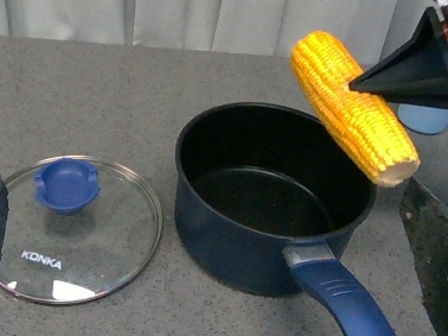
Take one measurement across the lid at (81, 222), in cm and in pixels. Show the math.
Real span ≈ 12.3 cm
Endpoints: (73, 302), (89, 157)
Span in pixels = √((89 - 73)² + (302 - 157)²) = 146 px
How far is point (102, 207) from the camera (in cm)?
45.7
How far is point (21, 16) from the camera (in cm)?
73.9
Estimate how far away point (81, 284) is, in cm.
38.5
